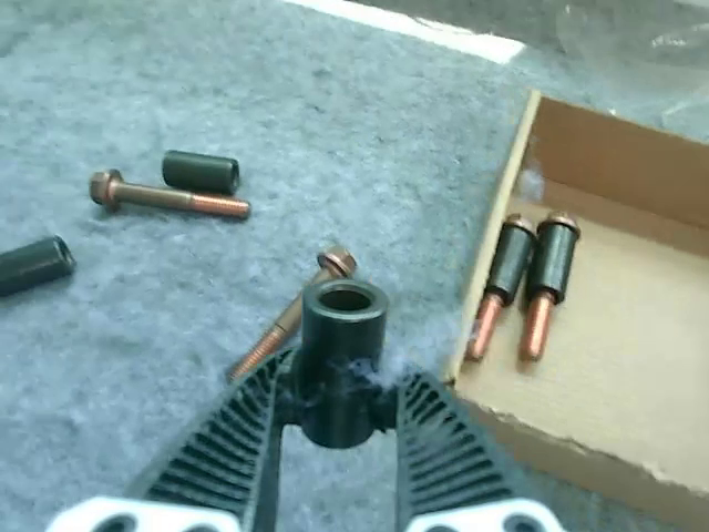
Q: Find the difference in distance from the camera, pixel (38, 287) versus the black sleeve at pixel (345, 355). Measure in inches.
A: 4.6 inches
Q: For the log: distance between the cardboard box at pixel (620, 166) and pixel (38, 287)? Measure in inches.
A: 11.1 inches
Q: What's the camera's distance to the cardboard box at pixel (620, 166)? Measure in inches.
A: 9.9 inches
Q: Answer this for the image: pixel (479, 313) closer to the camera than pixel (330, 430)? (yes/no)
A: no
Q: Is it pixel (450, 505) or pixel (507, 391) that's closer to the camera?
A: pixel (450, 505)
